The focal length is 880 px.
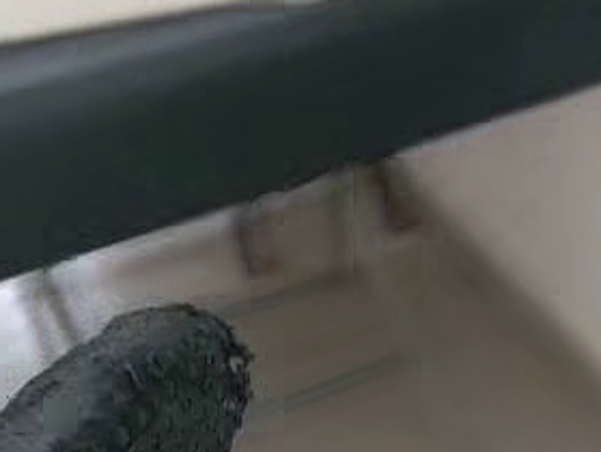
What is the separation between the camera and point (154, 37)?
539 mm

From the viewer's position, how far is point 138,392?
0.262 ft

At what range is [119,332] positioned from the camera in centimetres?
8.9

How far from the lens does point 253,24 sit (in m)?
0.537

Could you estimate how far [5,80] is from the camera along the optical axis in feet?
1.740

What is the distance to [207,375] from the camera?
95mm

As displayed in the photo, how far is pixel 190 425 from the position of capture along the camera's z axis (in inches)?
3.54

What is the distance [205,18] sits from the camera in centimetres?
55.3

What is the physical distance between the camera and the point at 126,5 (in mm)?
576
